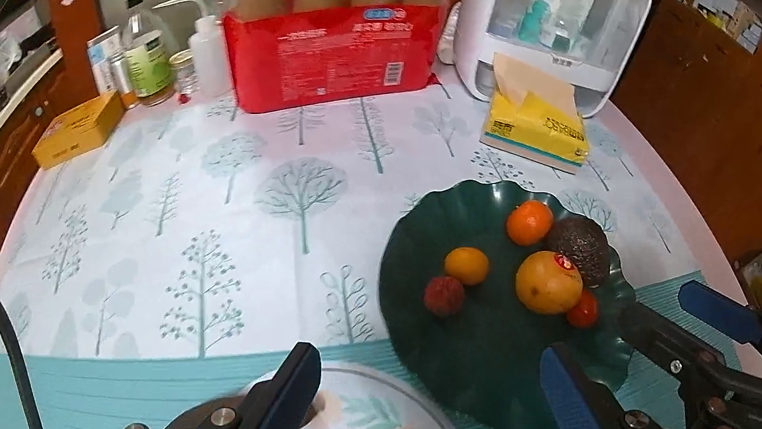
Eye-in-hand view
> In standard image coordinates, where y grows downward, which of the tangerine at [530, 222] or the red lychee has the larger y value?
The red lychee.
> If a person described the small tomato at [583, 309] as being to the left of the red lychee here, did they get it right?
No.
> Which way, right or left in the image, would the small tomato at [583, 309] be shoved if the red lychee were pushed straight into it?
Right.
